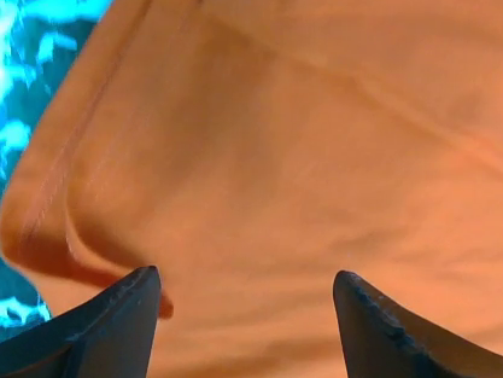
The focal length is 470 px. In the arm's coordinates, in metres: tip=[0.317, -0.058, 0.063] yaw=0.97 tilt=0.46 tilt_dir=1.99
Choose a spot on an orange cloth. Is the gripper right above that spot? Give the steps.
Orange cloth: pixel (292, 106)
Spot straight below the gripper: (215, 210)
Offset right in the image ~ 0.030 m
Offset up in the image ~ 0.043 m
Image right, in the arm's axes = (cos(yaw), sin(yaw)) = (cos(0.97), sin(0.97)) = (0.565, 0.825)
Image up, in the arm's axes = (-sin(yaw), cos(yaw)) = (-0.825, 0.565)
Move = offset right * image right + offset up * image up = 0.030 * (0.565, 0.825) + 0.043 * (-0.825, 0.565) = (-0.019, 0.049) m
Goal = tip + move = (0.317, -0.058) + (-0.019, 0.049) = (0.298, -0.009) m
Length of the move = sqrt((-0.019)**2 + 0.049**2) = 0.053 m
Lined up (within 0.02 m)? 0.053 >= 0.02, so no
